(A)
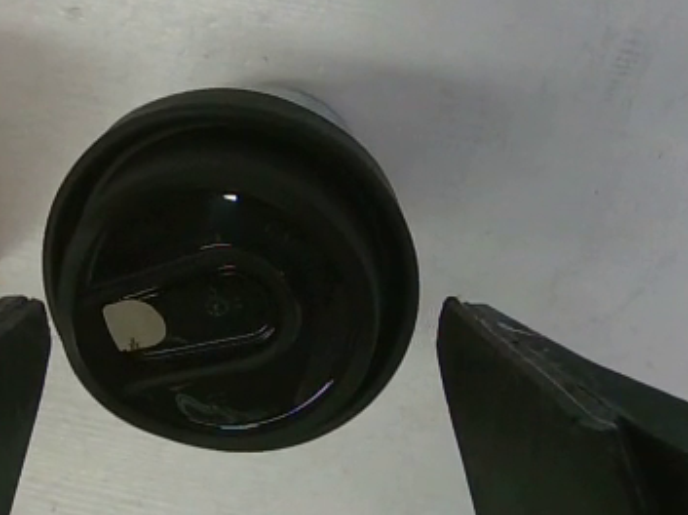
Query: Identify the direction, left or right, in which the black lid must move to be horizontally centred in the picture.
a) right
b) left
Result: a)
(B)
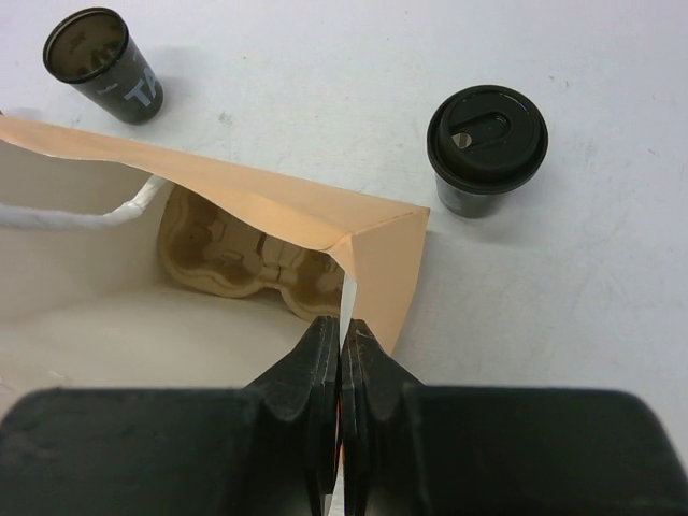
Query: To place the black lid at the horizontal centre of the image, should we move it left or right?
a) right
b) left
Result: b)
